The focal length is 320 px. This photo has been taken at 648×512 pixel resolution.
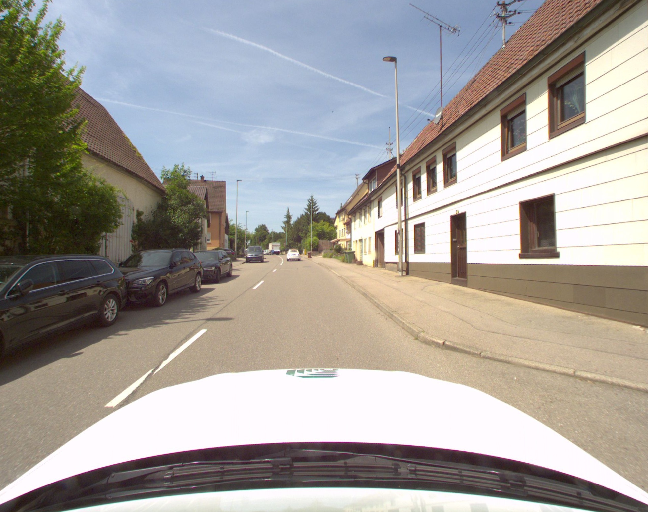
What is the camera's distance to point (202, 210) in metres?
21.1

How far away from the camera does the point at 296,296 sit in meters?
10.0

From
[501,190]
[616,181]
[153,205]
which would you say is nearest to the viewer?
[616,181]

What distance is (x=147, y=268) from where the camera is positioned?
870 cm

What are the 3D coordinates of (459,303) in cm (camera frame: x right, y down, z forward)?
(315, 109, 774)

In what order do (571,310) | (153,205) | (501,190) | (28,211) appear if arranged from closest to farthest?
1. (571,310)
2. (501,190)
3. (28,211)
4. (153,205)

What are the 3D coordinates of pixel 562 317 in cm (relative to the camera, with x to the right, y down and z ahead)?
(425, 108, 601)

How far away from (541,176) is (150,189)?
19.8 metres

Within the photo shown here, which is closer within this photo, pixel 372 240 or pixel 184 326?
pixel 184 326

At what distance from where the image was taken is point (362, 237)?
25.7 metres

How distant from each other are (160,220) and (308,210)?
2059 inches

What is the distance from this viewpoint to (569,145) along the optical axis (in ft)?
21.3

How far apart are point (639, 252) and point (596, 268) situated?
29.4 inches

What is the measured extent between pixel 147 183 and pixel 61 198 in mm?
9254

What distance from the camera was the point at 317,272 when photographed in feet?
65.2

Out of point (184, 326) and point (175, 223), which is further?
point (175, 223)

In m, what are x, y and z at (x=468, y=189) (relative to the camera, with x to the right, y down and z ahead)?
(4.40, -2.03, 10.05)

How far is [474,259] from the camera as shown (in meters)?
9.71

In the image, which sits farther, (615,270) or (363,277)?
(363,277)

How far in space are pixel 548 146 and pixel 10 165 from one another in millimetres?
10928

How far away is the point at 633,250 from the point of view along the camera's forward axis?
5.33 m

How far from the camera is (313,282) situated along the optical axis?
1443 centimetres

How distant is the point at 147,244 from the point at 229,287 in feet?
33.2
